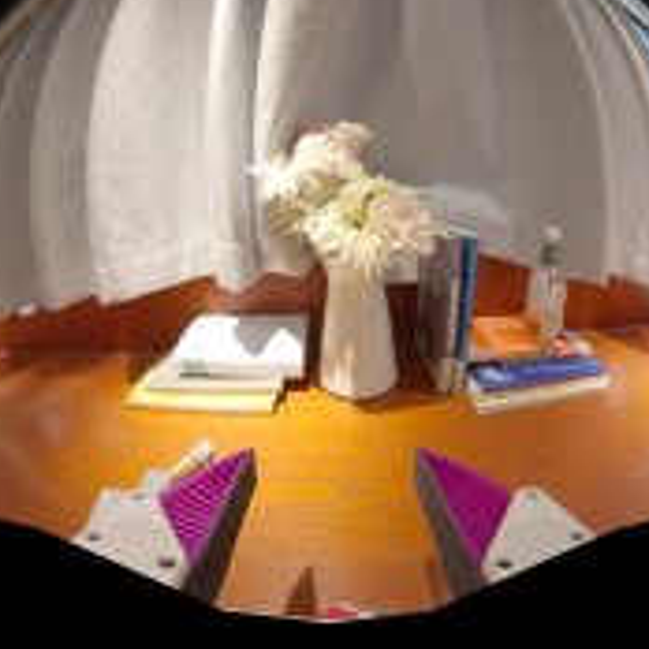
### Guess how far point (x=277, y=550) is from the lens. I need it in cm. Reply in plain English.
Point (x=277, y=550) is at a depth of 26.2 cm.

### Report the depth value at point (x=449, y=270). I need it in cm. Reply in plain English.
Point (x=449, y=270) sits 41.1 cm from the camera.

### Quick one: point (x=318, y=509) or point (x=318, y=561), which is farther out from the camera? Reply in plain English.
Comparing how far point (x=318, y=561) and point (x=318, y=509) are from the camera, the farther is point (x=318, y=509).

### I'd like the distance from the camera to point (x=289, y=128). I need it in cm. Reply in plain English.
From the lens, point (x=289, y=128) is about 38.7 cm away.

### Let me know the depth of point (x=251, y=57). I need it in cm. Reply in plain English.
The range from the camera to point (x=251, y=57) is 34.7 cm.

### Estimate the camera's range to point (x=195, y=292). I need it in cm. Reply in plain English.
The camera sees point (x=195, y=292) at a depth of 62.7 cm.

